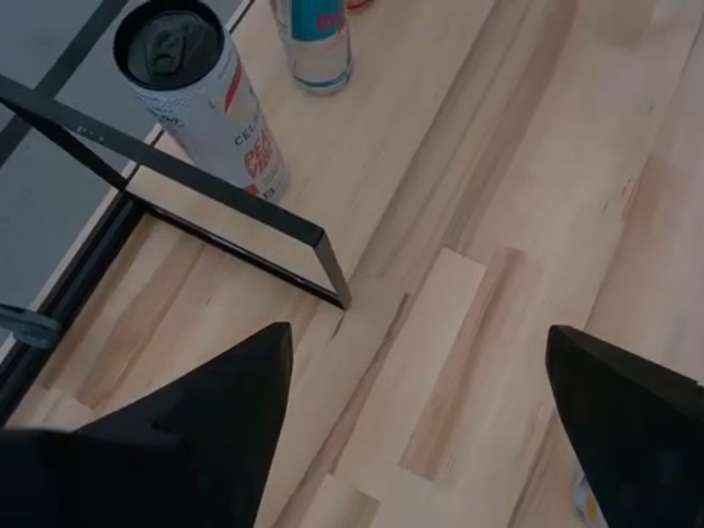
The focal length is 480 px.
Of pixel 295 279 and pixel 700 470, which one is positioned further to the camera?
pixel 295 279

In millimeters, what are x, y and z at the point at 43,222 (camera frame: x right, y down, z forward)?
(-866, -118, 1401)

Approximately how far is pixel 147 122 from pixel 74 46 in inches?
15.27

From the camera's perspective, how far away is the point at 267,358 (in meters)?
0.085

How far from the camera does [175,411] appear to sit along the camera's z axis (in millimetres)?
65

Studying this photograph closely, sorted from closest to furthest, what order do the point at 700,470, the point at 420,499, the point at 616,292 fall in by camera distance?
the point at 700,470, the point at 420,499, the point at 616,292

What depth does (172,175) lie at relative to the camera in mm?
240

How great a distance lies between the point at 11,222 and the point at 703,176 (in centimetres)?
162.5

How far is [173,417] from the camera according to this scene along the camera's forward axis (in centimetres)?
6.3

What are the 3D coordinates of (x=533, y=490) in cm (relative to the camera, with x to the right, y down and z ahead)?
(13.9, 17.3, 35.0)

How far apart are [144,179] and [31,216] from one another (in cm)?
125.7

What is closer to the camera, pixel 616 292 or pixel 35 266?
pixel 616 292

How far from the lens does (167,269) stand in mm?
421

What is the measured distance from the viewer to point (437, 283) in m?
0.399

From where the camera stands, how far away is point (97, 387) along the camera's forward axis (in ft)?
1.306

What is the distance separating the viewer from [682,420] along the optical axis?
64 mm

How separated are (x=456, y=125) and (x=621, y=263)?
0.191 meters

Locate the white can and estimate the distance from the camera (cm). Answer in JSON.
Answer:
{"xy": [203, 96], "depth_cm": 24.2}
